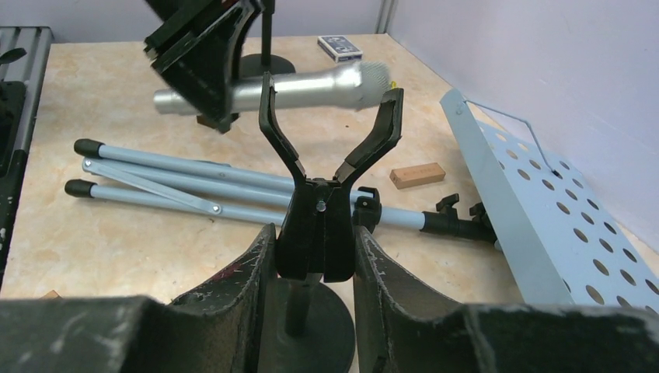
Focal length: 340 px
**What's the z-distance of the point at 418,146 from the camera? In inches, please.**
approximately 20.7in

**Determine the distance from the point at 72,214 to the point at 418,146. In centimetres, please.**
approximately 45.4cm

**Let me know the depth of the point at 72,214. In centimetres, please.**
approximately 34.7cm

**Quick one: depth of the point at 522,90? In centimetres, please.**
approximately 59.1cm

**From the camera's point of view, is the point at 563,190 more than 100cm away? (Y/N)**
N

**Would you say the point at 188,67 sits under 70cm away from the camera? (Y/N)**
Y

